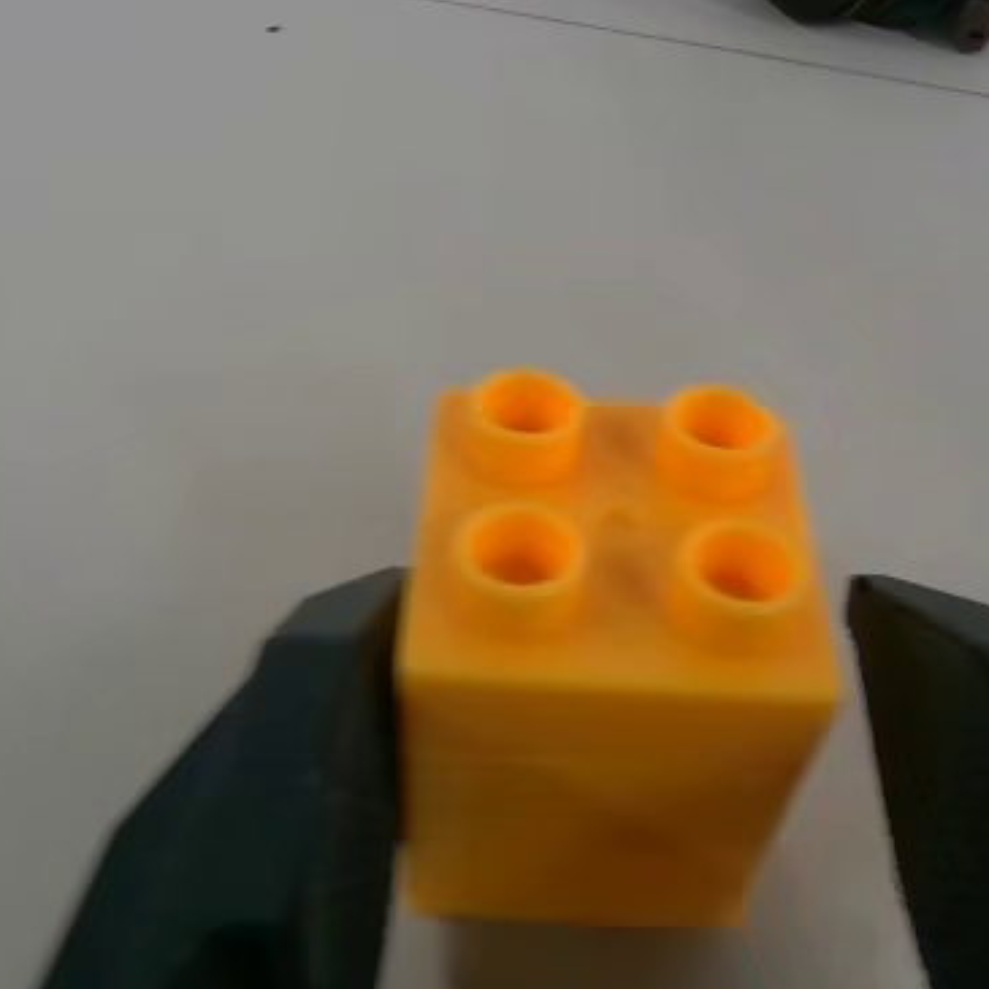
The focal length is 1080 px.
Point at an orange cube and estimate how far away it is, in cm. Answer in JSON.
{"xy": [619, 678], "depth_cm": 7.7}
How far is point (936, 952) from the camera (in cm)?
8.0
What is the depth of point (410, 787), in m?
0.09
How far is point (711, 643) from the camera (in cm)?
7.8
